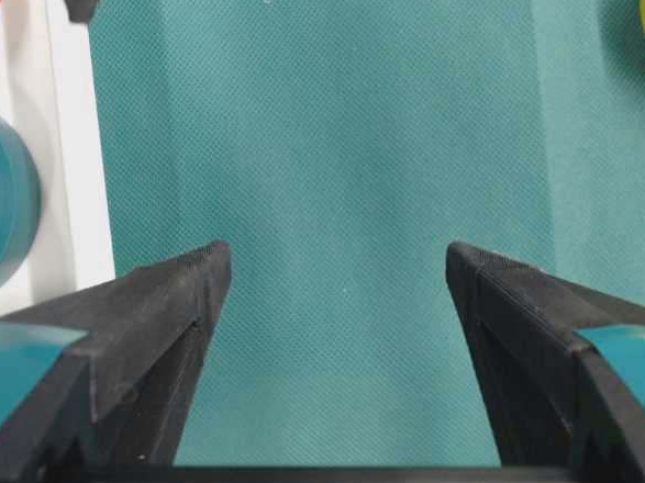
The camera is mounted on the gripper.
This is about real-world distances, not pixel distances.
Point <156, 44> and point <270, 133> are 48 mm apart.
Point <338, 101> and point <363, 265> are 54 mm apart.
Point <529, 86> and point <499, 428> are 133 mm apart.
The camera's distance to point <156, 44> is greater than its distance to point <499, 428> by 98 mm.
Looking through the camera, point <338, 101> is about 228 mm away.
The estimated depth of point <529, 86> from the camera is 227 mm.
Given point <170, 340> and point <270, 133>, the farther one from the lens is point <270, 133>.
